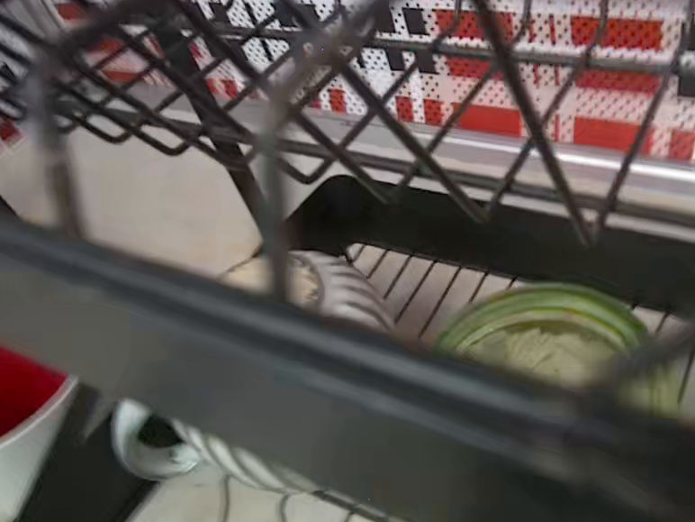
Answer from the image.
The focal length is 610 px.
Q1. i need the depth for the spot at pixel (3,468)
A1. Approximately 31.1 centimetres.

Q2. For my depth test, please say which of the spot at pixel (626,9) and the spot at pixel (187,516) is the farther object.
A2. The farther one is the spot at pixel (626,9).

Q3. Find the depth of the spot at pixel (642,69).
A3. Somewhere near 42.2 centimetres.

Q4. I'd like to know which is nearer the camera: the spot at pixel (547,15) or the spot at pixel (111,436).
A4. The spot at pixel (111,436), by the look of it.

